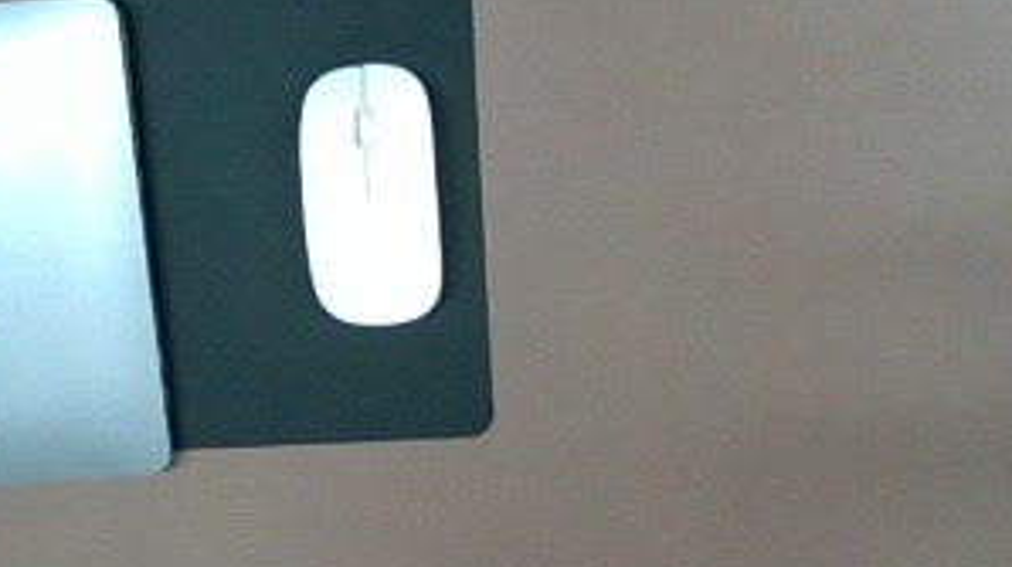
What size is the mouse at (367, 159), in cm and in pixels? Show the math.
Physical size ≈ 11.3 cm
Opposite edges: (361, 65), (379, 322)
Size in pixels = sqrt((379 - 361)^2 + (322 - 65)^2) = 258 px
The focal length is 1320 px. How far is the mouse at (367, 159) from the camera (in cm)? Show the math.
Depth = focal length * physical size / size in pixels = 1320 * 11.3 / 258 = 57.8 cm
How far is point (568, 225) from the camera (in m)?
0.588
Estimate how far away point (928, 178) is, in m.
0.587
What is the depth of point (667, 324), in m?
0.595
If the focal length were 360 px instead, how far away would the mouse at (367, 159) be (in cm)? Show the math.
Depth = focal length * physical size / size in pixels = 360 * 11.3 / 258 = 15.8 cm
